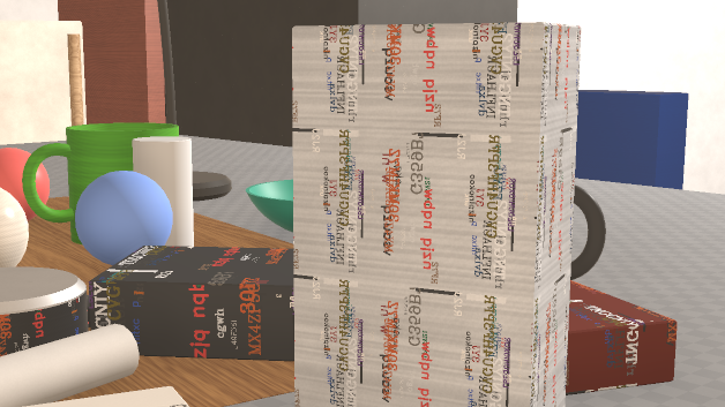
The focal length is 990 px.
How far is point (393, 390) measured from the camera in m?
0.361

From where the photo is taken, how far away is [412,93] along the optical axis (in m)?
0.342

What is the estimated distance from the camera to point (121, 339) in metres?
0.436

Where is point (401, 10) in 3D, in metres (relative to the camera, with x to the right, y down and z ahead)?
(0.078, -0.392, 2.036)

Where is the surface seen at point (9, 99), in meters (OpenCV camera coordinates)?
(-0.784, -0.232, 2.176)

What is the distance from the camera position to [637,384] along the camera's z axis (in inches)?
17.60

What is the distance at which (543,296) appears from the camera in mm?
347

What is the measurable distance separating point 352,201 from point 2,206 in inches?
13.19

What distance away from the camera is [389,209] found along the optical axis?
1.153 feet

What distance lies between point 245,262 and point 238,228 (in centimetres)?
31.2

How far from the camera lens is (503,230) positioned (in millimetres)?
336

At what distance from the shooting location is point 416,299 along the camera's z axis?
352mm

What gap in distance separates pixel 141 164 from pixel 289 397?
330 mm

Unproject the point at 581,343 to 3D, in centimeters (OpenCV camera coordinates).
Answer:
(9.4, 6.0, 43.3)

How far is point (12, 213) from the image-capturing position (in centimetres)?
61.3
